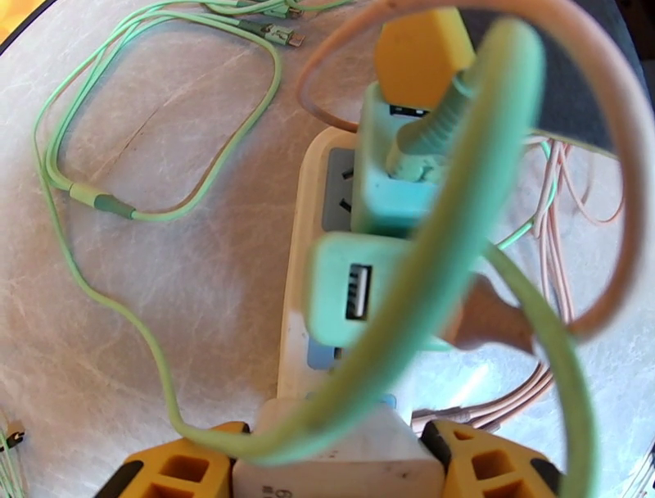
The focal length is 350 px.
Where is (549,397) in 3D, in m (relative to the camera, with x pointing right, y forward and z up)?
(0.128, 0.159, -0.079)

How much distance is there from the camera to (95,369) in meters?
0.131

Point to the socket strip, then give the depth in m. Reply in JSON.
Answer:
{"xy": [297, 345], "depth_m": 0.122}

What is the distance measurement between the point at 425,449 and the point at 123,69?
228 millimetres

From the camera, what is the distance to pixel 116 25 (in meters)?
0.150

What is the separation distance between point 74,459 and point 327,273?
18.1 centimetres

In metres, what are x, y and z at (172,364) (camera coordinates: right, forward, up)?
(-0.071, 0.137, -0.046)

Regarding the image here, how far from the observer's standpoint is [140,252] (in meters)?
0.141

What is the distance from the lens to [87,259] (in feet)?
0.447

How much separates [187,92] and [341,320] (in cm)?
14.4

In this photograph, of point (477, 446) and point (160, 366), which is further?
point (160, 366)

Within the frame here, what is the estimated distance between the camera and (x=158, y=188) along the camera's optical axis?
145mm

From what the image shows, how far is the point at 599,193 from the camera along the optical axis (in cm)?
18.1

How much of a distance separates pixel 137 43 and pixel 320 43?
4.55 inches

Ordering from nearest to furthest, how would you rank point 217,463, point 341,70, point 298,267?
point 217,463
point 298,267
point 341,70

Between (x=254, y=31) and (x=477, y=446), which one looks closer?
(x=477, y=446)

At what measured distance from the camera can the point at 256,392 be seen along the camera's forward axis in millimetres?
141

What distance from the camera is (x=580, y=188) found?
17.8 centimetres
